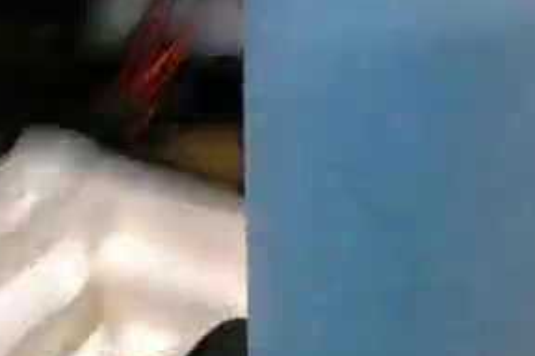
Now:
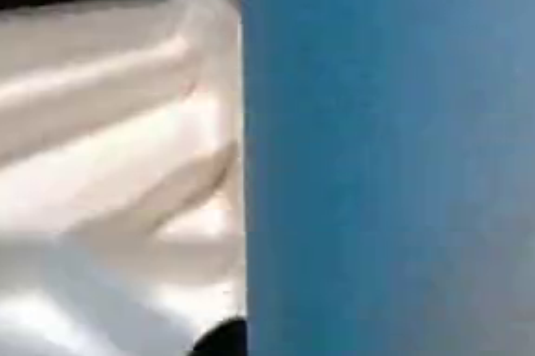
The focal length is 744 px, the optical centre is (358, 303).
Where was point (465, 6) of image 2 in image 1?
out of view
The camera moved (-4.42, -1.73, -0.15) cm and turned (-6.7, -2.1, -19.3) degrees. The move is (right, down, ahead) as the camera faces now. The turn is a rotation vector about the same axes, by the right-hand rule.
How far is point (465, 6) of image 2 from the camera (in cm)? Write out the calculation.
Same point in image 1: out of view, so can't triangulate
Estimated depth: about 5.0 cm
